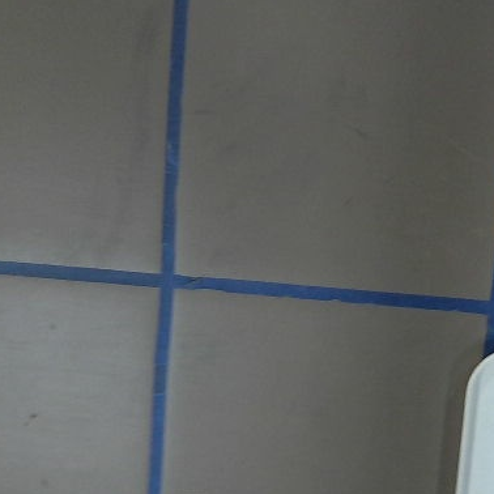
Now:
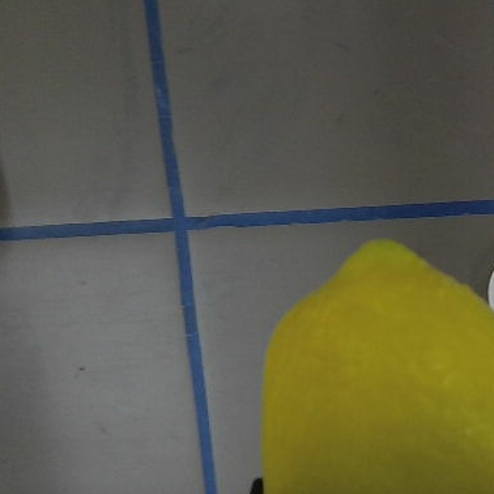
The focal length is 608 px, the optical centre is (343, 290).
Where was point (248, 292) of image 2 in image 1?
[228, 358]
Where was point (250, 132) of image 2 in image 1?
[255, 201]
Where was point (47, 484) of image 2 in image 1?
out of view
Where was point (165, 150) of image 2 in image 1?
[164, 205]
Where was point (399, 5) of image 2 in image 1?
[418, 105]
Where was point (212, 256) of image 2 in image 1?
[195, 318]
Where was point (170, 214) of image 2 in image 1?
[159, 270]
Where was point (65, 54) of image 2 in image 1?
[77, 94]
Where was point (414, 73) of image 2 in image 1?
[424, 171]
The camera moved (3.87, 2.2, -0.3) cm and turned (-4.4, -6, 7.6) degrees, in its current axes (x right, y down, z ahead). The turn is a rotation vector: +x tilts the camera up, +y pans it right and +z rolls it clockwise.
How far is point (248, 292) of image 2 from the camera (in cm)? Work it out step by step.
Same point in image 1: (228, 358)
Lens distortion: small
Corrected for the turn = (228, 358) rotated by (4.4, 6, -7.6) degrees = (300, 321)
Disparity in x = 300 - 248 = 52 px
Pixels from centre = 300 - 343 = -43 px
Depth = (focal length * move right - pixels from centre * move ahead) / disparity = (608 * 3.87 - (-43) * (-0.3)) / 52 = (2352.96 - 12.9) / 52 = 2340.06 / 52 = 45.0 cm
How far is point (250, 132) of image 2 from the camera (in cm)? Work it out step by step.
Same point in image 1: (255, 201)
Lens distortion: small
Corrected for the turn = (255, 201) rotated by (4.4, 6, -7.6) degrees = (304, 162)
Disparity in x = 304 - 250 = 54 px
Pixels from centre = 304 - 343 = -39 px
Depth = (focal length * move right - pixels from centre * move ahead) / disparity = (608 * 3.87 - (-39) * (-0.3)) / 54 = (2352.96 - 11.7) / 54 = 2341.26 / 54 = 43.4 cm
